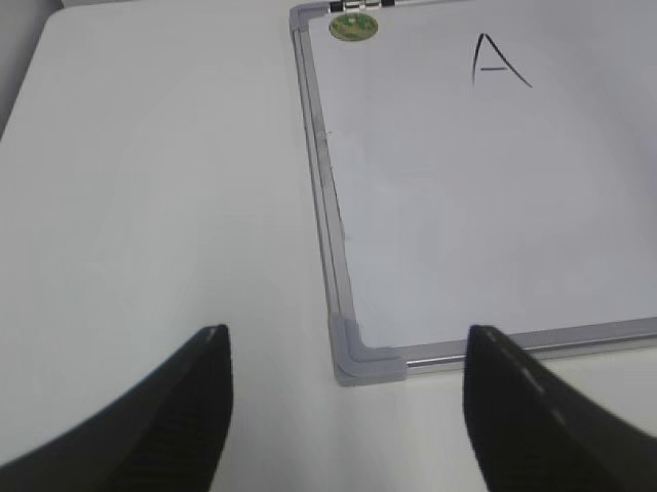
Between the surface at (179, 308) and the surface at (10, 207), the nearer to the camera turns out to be the surface at (179, 308).
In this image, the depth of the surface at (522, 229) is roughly 40.9 cm.
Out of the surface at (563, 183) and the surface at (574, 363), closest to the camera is the surface at (574, 363).
